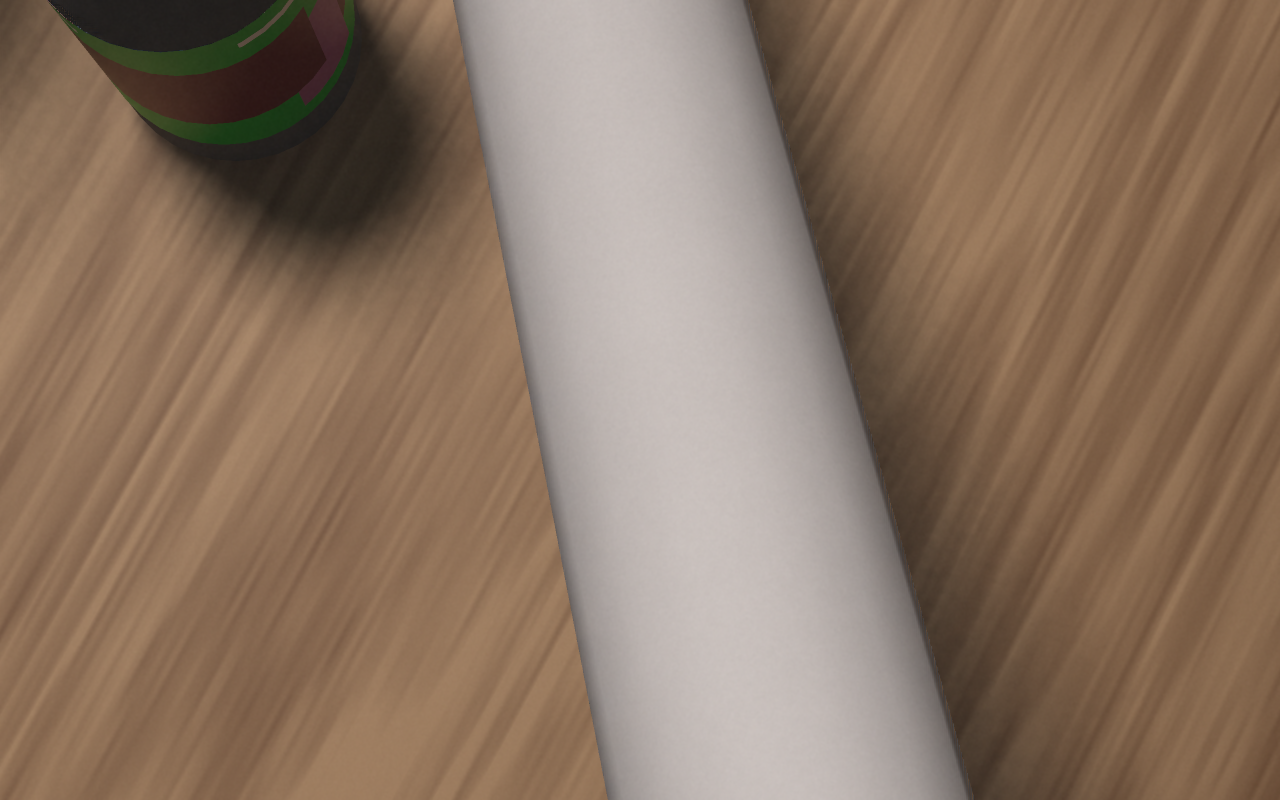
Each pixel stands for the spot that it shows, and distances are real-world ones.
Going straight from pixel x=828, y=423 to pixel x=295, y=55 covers 18.9 cm.
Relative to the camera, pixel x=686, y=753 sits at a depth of 26.9 cm.
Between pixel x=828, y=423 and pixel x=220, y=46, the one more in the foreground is pixel x=828, y=423.
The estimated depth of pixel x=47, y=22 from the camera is 49.9 cm.
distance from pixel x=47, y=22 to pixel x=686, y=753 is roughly 29.0 cm
